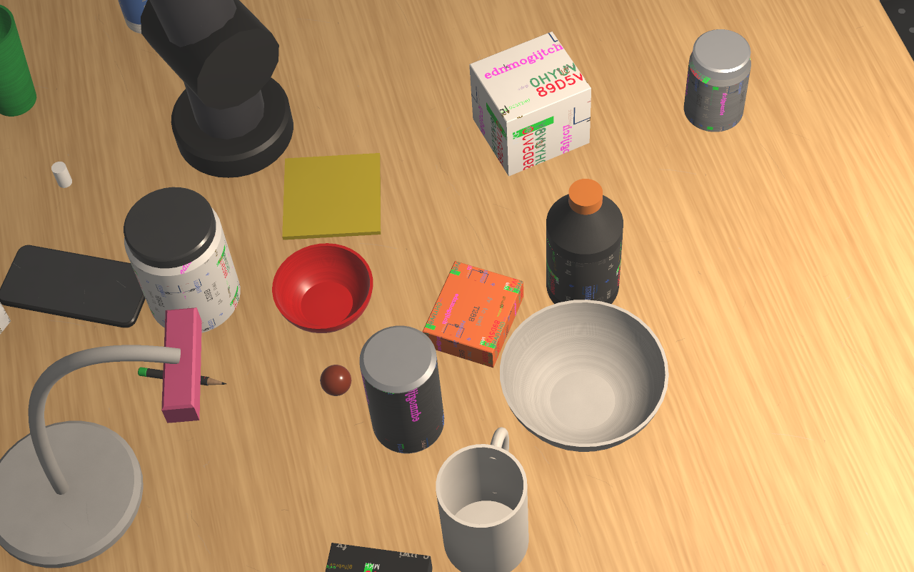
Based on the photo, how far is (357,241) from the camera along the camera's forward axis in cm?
152.2

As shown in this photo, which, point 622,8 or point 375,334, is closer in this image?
point 375,334

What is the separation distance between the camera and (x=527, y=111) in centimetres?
148.7

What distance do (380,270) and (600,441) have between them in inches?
11.21

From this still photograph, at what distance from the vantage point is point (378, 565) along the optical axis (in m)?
1.306

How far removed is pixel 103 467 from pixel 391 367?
0.290 metres

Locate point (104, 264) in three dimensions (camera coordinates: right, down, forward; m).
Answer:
(-0.346, -0.021, 1.512)

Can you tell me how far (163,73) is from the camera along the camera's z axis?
5.422 feet

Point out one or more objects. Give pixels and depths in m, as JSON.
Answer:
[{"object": "can", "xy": [403, 388], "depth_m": 1.292}, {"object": "bowl", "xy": [583, 375], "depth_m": 1.423}]

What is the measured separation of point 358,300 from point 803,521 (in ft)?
1.507

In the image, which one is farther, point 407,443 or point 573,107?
point 573,107

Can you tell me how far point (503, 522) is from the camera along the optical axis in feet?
4.053

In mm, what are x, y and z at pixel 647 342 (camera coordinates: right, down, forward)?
(172, 51, 1391)

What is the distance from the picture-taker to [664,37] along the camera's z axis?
164.4cm

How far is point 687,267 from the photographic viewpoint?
1.486m

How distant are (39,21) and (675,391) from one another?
82.1cm

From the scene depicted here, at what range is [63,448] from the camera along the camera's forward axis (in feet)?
4.572

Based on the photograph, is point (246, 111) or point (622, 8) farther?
point (622, 8)
